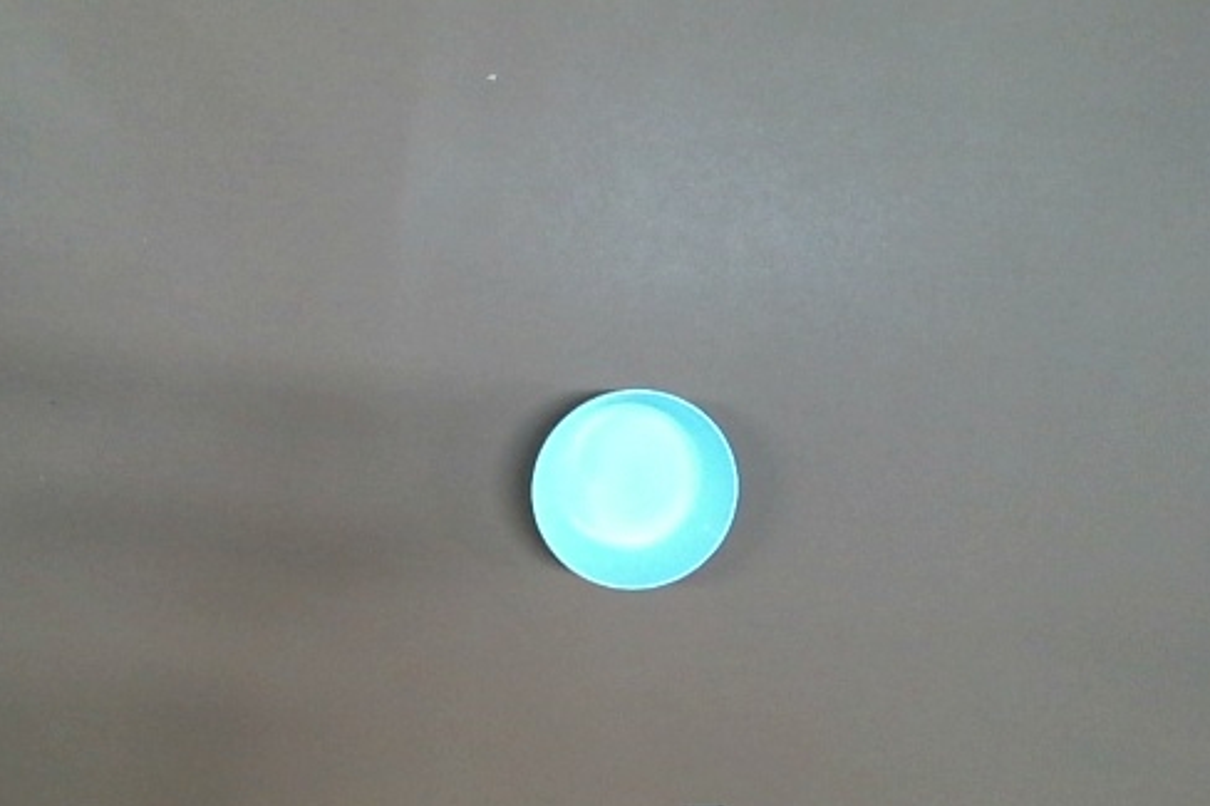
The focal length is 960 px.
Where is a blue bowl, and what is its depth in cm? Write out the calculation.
Position in the image: (635, 472)
Opposite edges: (531, 489), (737, 489)
Span in the image = 737 - 531 = 206 px
Actual span ≈ 12.1 cm
Distance from the camera = focal length * actual span / span in the image = 960 * 12.1 / 206 = 56.4 cm
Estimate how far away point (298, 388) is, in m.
0.599
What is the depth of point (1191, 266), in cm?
55.5
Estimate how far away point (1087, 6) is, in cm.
53.2
